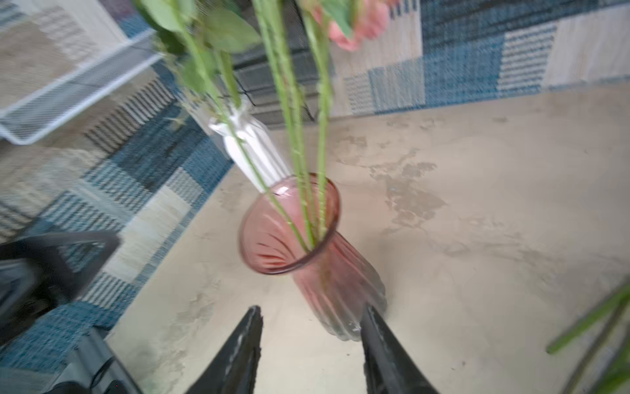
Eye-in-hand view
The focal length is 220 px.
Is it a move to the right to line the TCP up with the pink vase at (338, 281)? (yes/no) Yes.
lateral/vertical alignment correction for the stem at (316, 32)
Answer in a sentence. You'd go 0.5 cm to the right and 10.9 cm up.
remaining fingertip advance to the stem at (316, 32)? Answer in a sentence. That'd be 9.6 cm.
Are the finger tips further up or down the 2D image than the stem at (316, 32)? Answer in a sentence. In the 2D image, the finger tips appear further down.
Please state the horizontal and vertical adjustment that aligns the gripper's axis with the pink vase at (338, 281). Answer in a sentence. To line the gripper up with the pink vase at (338, 281) in its own frame, it should move 2.9 cm to the right and 8.6 cm down.
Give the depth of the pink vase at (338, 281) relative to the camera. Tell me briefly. Somewhere near 22.3 cm.
